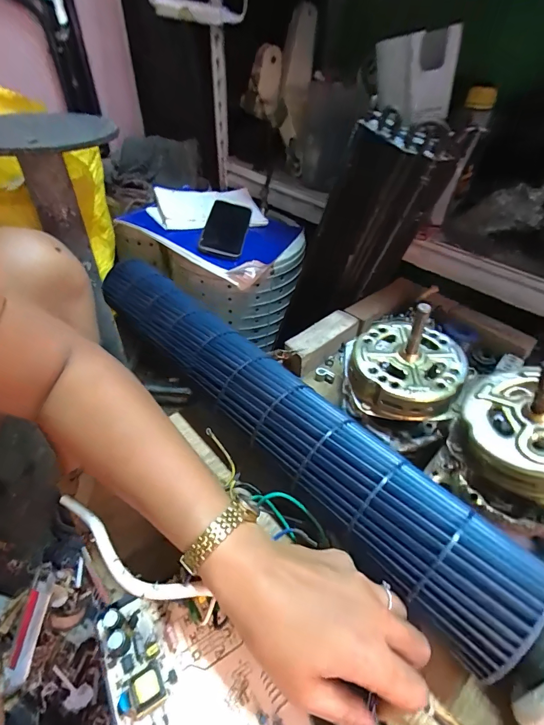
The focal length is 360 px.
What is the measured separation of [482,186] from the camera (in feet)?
2.517

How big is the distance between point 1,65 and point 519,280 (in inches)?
43.66

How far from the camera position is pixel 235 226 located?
703 millimetres

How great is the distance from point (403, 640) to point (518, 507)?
7.36 inches

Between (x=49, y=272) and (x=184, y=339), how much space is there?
0.157 metres

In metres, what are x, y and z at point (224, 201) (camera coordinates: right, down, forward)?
(-0.098, -0.327, 0.741)

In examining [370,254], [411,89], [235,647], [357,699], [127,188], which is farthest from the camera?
[127,188]

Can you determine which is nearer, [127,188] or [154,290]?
[154,290]

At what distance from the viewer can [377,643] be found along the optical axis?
0.214 meters

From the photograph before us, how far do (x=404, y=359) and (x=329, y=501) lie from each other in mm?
160

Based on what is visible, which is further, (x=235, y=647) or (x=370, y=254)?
(x=370, y=254)

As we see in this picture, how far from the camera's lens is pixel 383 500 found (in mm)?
271

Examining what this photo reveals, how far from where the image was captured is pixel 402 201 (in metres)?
0.442

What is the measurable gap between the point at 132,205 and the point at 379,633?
819 millimetres

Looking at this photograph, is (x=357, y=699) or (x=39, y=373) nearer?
(x=357, y=699)

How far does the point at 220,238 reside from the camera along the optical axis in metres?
0.672

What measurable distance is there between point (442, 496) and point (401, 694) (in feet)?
0.409

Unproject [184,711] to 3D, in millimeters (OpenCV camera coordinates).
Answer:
(-57, 228, 237)

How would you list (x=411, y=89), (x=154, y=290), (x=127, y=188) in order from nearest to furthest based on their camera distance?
1. (x=154, y=290)
2. (x=411, y=89)
3. (x=127, y=188)

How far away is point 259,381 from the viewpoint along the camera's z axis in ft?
1.172

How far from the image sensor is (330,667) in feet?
0.686

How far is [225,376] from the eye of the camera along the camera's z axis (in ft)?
1.226

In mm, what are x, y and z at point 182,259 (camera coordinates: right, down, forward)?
(-163, -188, 664)
